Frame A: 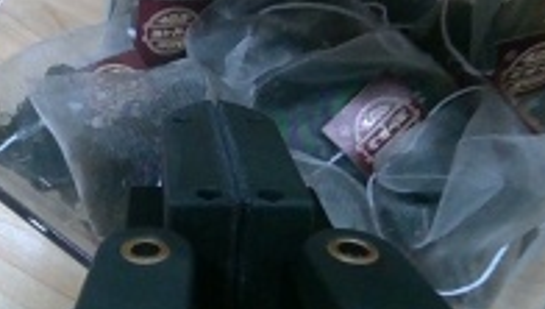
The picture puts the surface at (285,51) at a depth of 143 mm.
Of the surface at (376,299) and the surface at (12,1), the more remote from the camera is the surface at (12,1).
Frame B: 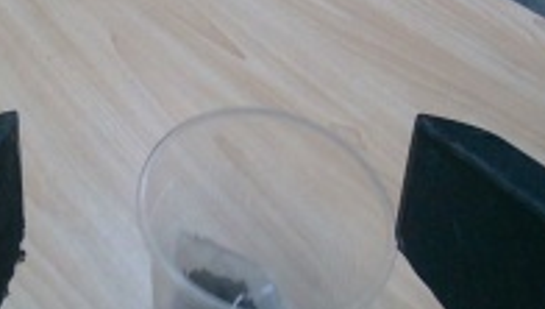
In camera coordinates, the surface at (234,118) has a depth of 185 mm.
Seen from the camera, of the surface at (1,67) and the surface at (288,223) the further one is the surface at (1,67).
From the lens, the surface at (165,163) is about 178 mm away.
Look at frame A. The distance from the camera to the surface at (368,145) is 137 mm.
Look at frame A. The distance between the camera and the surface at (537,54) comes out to 141 mm.
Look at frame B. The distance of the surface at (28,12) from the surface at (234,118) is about 213 mm.
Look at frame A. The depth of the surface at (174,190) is 84 mm.
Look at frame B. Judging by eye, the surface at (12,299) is 226 mm from the camera.
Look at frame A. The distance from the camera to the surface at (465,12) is 148 mm.
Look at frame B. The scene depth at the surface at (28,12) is 336 mm.
